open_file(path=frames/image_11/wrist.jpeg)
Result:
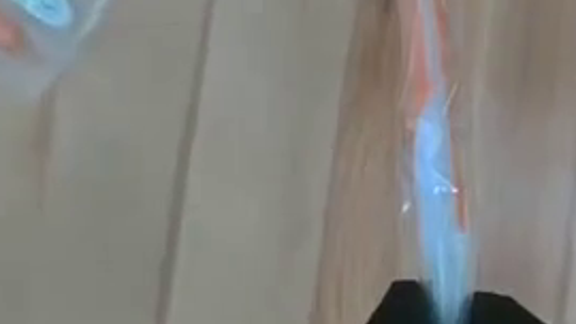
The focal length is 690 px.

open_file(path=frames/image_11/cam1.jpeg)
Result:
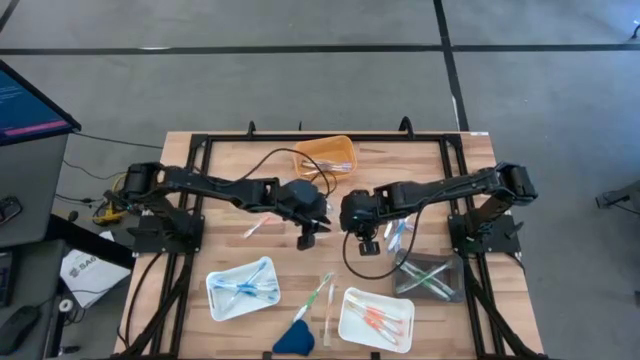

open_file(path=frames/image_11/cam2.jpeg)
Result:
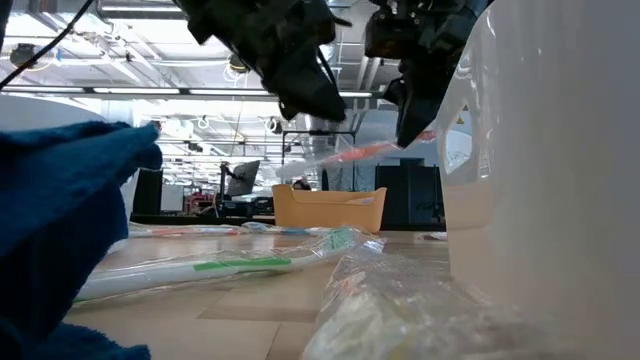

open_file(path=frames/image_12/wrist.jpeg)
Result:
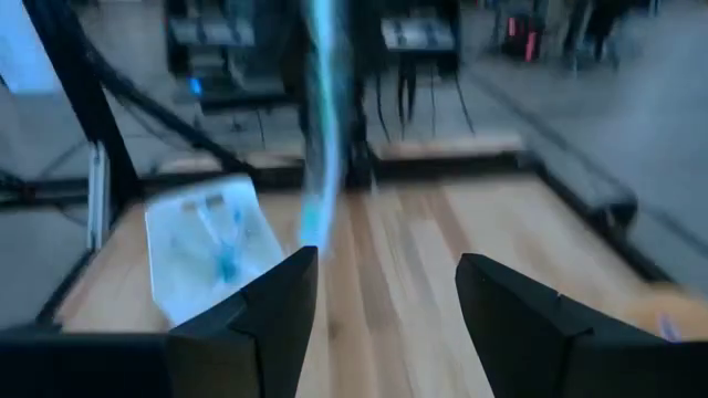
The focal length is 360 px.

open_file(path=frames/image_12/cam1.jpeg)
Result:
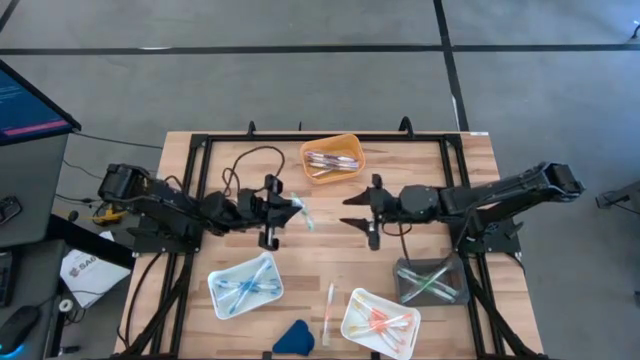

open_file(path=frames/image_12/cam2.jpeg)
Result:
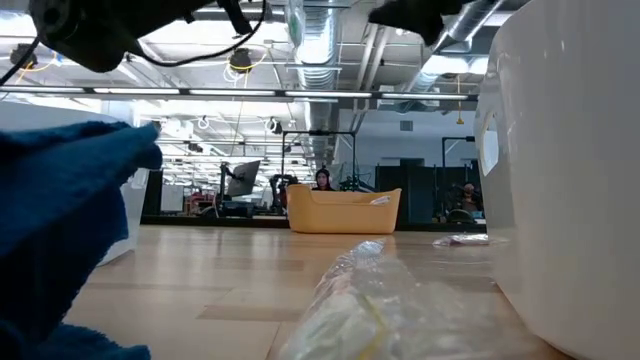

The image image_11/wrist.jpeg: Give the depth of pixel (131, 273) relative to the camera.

219 mm

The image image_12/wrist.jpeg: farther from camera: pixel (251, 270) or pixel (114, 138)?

pixel (114, 138)

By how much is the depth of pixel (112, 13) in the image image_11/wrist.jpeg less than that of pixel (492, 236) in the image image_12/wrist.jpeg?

302 mm

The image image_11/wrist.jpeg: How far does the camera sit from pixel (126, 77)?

225 mm

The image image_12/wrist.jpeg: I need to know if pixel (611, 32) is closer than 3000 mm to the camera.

no

